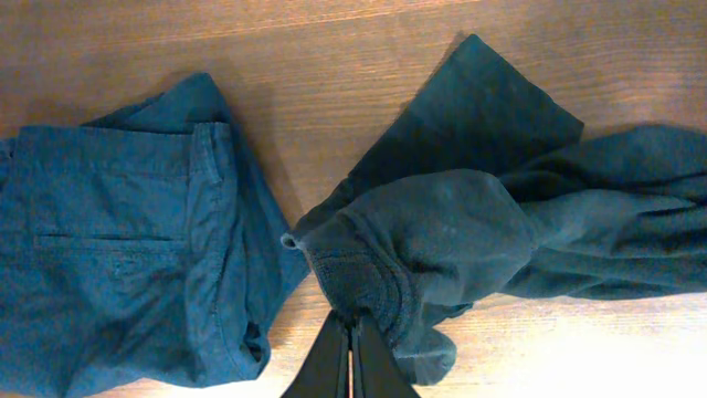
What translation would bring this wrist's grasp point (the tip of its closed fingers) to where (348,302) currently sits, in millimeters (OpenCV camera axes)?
(-1, -2, 15)

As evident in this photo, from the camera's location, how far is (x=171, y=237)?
324mm

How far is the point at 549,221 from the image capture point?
0.848 feet

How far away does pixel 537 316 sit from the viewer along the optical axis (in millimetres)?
302

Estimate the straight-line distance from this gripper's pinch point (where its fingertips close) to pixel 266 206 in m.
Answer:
0.234

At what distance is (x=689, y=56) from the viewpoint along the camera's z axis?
30.2cm

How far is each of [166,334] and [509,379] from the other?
11.44 inches

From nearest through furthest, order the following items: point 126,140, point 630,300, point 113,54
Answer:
point 630,300, point 126,140, point 113,54

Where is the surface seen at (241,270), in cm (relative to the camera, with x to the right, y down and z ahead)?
(-9.2, 5.7, 29.1)

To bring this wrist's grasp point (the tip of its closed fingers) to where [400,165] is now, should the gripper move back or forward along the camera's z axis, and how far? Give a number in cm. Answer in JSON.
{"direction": "forward", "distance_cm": 22.4}

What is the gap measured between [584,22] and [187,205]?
1.256 feet

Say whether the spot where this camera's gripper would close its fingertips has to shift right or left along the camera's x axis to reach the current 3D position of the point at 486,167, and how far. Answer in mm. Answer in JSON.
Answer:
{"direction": "right", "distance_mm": 115}

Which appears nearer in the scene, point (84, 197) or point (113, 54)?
point (84, 197)

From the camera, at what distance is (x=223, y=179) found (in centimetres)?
29.3

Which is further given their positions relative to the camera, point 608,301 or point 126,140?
point 126,140

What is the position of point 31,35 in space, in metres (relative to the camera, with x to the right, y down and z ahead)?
(-0.339, -0.172, 0.373)

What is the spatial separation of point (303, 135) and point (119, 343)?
0.234 m

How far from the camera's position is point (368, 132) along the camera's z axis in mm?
328

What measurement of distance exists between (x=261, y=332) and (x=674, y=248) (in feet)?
1.077

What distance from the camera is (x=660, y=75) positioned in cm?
30.4

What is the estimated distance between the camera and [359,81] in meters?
0.332

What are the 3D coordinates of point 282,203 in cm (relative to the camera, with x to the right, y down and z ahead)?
(-6.7, 0.4, 33.2)

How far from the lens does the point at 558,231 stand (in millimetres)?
261

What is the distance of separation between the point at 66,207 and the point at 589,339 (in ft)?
1.521

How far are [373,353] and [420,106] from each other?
0.927 ft

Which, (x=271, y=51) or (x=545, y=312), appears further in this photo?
(x=271, y=51)

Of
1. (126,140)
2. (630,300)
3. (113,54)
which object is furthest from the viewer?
(113,54)
